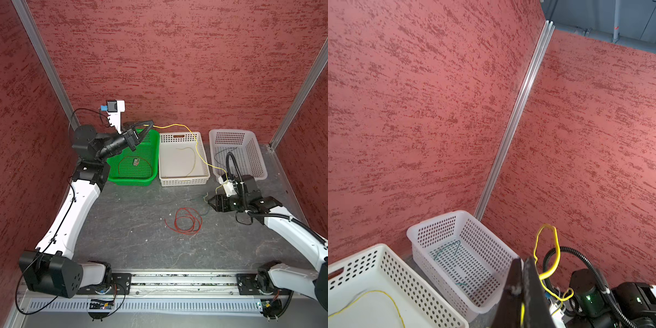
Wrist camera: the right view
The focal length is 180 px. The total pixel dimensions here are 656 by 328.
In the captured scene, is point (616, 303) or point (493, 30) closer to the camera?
point (616, 303)

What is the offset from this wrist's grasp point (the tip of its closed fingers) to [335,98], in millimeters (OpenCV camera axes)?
(-280, -156, 272)

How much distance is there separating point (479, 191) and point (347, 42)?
710mm

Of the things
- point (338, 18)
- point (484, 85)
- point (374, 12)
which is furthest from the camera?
point (484, 85)

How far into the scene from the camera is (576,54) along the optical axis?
2.347 feet

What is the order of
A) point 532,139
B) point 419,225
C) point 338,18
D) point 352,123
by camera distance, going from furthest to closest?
point 532,139, point 419,225, point 352,123, point 338,18

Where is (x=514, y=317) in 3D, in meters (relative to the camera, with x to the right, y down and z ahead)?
(0.008, 0.048, 0.061)

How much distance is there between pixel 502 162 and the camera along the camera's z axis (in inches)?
36.61

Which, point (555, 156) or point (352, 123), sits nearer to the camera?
point (352, 123)

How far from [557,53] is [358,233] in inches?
35.38

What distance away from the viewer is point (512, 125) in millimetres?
874

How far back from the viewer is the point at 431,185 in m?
0.65

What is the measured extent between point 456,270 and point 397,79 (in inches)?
22.89

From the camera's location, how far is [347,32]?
0.34 metres

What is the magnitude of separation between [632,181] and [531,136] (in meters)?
0.45

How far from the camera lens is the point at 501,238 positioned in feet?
3.16

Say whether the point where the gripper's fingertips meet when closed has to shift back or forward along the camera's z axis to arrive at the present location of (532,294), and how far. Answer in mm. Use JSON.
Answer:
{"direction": "back", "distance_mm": 26}

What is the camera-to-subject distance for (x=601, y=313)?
0.34 meters

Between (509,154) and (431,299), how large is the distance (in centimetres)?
60.1

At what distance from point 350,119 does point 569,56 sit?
2.497 feet

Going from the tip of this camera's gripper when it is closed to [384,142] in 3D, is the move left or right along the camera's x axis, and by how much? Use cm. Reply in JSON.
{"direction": "left", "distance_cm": 25.5}

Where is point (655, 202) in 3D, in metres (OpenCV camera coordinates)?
(0.598, 0.133, 0.587)

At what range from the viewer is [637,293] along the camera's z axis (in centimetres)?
33.8

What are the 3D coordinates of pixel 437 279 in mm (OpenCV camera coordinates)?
(-150, 311, 565)

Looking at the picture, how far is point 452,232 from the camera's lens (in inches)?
31.94

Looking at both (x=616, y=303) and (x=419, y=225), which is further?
(x=419, y=225)

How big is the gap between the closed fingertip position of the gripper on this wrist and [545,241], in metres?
0.82
